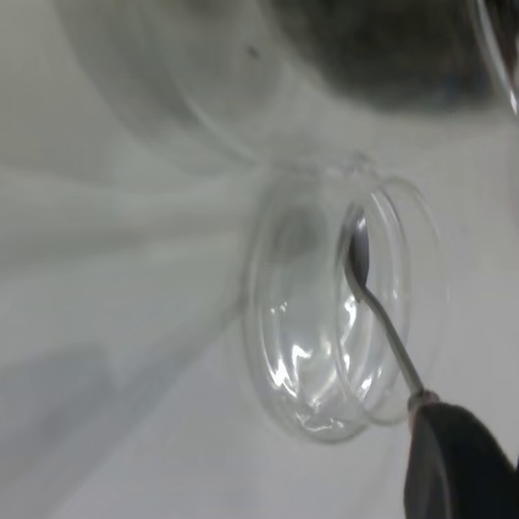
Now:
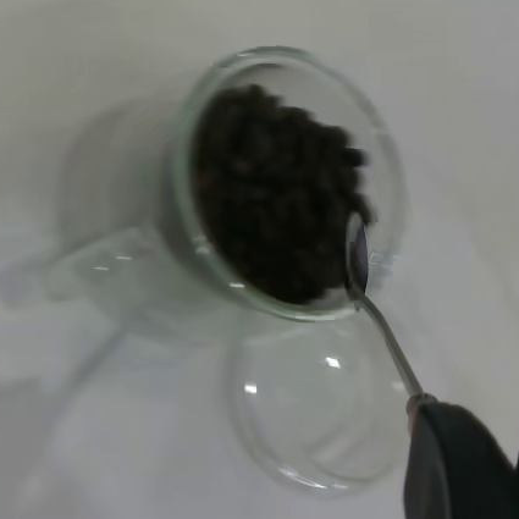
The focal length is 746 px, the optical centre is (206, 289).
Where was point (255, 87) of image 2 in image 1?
out of view
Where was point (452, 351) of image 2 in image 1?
[417, 273]
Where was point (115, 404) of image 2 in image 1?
[74, 226]
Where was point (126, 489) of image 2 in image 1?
[70, 369]
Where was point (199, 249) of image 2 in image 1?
out of view
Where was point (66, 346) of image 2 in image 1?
[17, 99]
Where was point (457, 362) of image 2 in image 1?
[419, 287]
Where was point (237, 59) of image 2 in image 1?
out of view
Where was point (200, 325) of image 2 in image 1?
[200, 143]
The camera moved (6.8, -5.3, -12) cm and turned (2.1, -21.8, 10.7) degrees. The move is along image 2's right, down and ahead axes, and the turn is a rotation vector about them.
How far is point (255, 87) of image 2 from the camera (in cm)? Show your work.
Same point in image 1: out of view, so can't triangulate
Depth by eye ~ 25.1 cm
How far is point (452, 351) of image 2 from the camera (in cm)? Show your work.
Same point in image 1: (417, 273)
Lens distortion: small
Without the rotation = (417, 273) rotated by (-2.1, 21.8, -10.7) degrees = (772, 222)
Parallax in x = 772 - 452 = 320 px
Pixels from centre = 772 - 206 = 566 px
Depth = (focal length * move right - pixels from centre * move ahead) / parallax = (746 * 6.8 - 566 * (-12)) / 320 = (5072.8 - (-6792)) / 320 = 11864.8 / 320 = 37.1 cm
